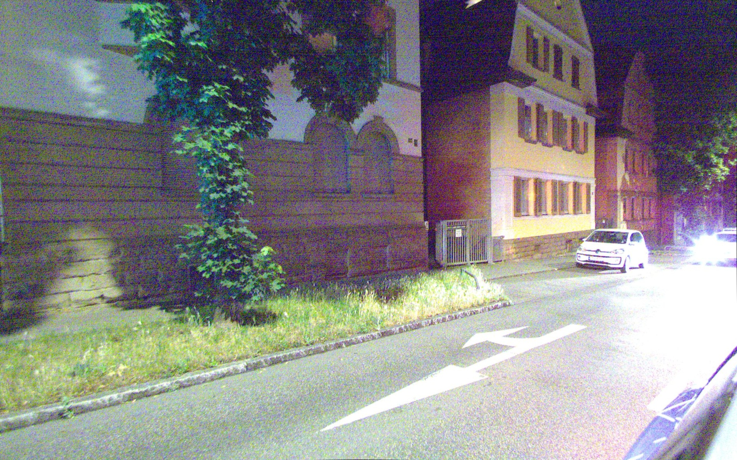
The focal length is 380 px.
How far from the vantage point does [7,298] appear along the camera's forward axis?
5.54 meters

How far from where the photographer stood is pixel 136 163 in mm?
6609

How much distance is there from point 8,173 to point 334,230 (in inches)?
232

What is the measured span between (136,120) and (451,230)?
30.2ft

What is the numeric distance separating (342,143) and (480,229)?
8.18 metres

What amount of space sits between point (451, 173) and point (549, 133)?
195 inches

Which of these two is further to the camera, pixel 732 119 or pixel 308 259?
pixel 732 119

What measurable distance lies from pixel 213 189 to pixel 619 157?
83.6 ft

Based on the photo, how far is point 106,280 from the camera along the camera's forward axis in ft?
20.7

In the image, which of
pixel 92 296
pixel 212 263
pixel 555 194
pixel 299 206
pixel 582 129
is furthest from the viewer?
pixel 582 129

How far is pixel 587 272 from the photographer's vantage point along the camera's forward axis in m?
12.5

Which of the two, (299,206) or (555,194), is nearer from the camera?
(299,206)

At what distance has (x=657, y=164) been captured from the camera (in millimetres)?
28473

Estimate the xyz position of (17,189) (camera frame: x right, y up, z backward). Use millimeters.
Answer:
(-5112, 509, -5623)

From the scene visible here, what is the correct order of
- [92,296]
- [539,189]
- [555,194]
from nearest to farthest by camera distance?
[92,296], [539,189], [555,194]

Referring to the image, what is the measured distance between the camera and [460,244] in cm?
1283

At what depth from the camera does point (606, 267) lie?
1397 cm

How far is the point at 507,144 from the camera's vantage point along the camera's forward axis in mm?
14590

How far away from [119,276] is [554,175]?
17.0 m

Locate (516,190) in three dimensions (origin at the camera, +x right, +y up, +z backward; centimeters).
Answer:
(603, 133, -1499)

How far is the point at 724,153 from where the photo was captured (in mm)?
24736

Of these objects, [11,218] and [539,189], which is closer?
[11,218]

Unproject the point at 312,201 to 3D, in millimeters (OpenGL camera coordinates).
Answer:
(-1198, 560, -8959)
